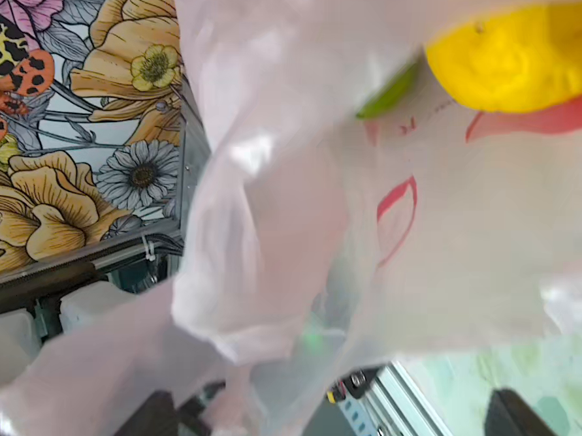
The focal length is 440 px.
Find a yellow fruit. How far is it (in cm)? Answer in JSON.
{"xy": [520, 61], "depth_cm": 15.4}
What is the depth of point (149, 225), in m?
0.696
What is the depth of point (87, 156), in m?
0.554
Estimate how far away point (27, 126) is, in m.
0.487
